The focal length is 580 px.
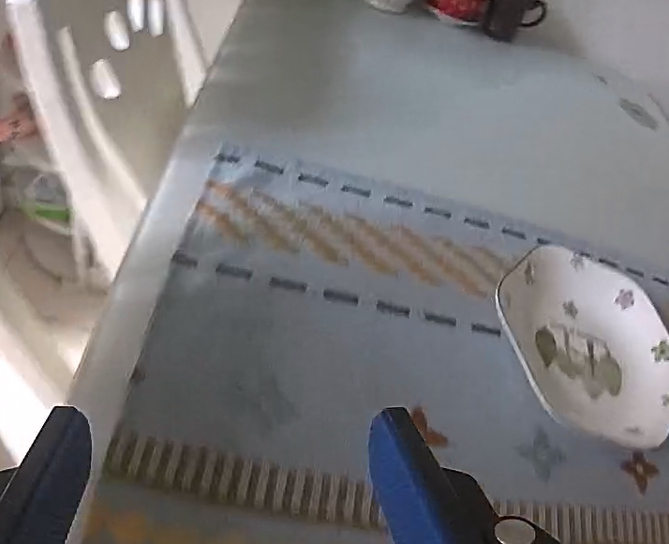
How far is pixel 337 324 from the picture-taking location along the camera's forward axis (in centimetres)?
40.0

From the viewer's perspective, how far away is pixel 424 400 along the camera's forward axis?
378mm

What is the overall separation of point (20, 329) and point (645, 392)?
48.9 centimetres

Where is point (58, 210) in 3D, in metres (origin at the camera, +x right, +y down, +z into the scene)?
(-0.550, -0.125, 1.059)

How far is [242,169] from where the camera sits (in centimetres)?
48.2

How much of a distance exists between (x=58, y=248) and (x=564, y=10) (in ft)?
4.011

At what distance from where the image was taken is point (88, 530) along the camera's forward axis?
25.9 cm

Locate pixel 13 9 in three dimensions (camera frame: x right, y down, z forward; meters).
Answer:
(-0.224, -0.194, 0.339)

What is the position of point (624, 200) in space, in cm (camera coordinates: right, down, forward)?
(36.5, -8.6, 65.0)

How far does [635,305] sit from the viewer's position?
0.468 meters

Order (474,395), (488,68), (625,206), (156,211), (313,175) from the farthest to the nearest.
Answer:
(488,68), (625,206), (313,175), (156,211), (474,395)

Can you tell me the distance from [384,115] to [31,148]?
72.8cm

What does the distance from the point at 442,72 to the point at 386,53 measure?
3.13 inches

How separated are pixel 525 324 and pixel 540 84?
0.524 m

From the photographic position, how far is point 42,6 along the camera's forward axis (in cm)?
35.0

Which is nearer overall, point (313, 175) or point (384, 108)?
point (313, 175)

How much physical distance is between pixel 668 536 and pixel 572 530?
101 mm

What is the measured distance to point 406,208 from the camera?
50.8cm

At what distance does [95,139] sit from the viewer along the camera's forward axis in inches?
18.28

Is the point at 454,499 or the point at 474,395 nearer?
the point at 454,499

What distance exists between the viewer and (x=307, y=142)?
21.19 inches

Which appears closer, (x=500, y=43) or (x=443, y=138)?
(x=443, y=138)

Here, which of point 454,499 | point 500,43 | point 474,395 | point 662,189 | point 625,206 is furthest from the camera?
point 500,43
